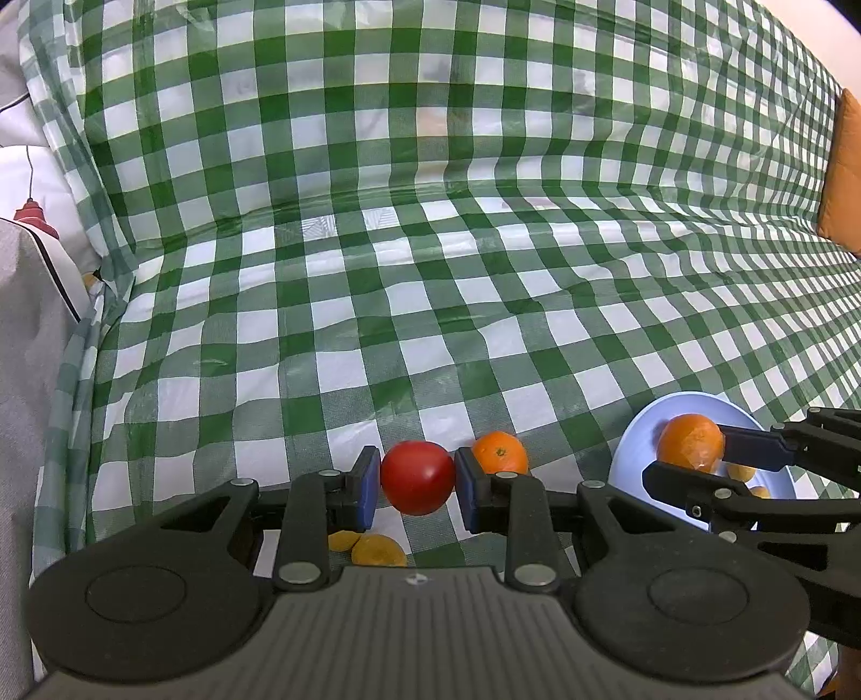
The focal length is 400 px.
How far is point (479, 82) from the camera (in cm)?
33.8
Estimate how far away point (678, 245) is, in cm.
40.3
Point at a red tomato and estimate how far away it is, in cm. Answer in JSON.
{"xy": [417, 472], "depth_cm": 14.2}
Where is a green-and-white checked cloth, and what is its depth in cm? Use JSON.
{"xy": [360, 222], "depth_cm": 38.3}
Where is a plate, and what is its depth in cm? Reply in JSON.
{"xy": [638, 446], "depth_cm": 24.8}
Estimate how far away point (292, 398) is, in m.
0.261
